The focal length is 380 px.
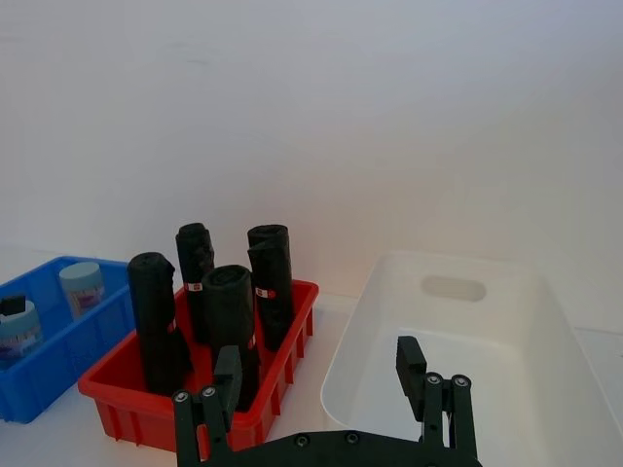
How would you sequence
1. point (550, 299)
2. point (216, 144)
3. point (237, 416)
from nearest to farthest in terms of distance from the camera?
point (237, 416)
point (550, 299)
point (216, 144)

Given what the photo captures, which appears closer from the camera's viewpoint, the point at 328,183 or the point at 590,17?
the point at 590,17

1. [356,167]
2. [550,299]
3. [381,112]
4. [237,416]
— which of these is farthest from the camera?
[356,167]

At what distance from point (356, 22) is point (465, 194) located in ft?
0.850

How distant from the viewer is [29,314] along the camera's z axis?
1.424ft

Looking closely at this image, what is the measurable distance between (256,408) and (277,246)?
0.172 m

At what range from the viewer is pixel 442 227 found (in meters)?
0.534

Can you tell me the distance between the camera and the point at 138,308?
1.214 ft

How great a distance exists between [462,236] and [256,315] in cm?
30.3

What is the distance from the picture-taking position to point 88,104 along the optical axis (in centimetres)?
61.9

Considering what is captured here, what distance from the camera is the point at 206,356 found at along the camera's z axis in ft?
1.586

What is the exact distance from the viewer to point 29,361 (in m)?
0.378

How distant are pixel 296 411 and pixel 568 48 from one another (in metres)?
0.498

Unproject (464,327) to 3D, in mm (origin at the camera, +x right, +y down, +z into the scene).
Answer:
(201, 122, 498)

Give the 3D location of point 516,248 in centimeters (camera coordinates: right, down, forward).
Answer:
(28.0, 2.0, 51.7)

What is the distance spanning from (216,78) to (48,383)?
0.434 m

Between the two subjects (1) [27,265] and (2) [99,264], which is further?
(1) [27,265]

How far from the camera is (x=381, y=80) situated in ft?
1.599

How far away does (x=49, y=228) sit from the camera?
2.454 ft

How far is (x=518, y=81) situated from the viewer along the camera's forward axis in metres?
0.445

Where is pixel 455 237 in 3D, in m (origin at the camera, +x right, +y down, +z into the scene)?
(0.203, 0.005, 0.535)

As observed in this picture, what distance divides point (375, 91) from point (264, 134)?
0.168 meters

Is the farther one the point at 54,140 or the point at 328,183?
the point at 54,140
